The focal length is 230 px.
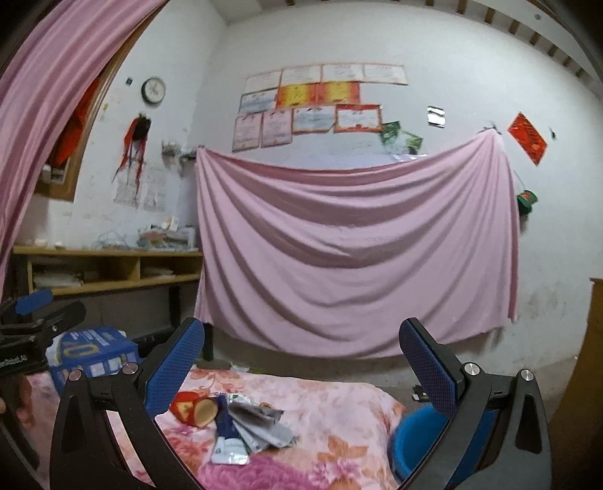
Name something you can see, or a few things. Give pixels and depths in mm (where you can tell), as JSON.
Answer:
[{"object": "blue basin", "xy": [414, 440]}, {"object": "floral blanket", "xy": [339, 421], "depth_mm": 279}]

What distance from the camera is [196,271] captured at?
1236mm

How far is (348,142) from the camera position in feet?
3.81

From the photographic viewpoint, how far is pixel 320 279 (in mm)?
1129

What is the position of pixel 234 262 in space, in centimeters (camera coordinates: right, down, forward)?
(-34.1, 5.8, 119.1)

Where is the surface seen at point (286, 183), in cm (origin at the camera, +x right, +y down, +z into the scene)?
(-6.8, -35.1, 117.3)

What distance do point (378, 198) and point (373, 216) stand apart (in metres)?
0.09

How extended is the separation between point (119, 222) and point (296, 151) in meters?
1.07

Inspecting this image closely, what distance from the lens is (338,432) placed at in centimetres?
25.2

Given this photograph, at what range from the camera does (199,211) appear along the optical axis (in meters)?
1.23

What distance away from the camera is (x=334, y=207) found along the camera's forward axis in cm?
111.5

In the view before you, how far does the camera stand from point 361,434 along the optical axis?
0.24 meters

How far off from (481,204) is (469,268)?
1.128ft

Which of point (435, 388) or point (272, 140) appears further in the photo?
point (272, 140)

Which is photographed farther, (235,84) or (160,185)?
(235,84)

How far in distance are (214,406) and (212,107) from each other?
1.81m

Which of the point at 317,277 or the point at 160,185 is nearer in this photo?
the point at 317,277

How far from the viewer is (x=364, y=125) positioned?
1.14 m
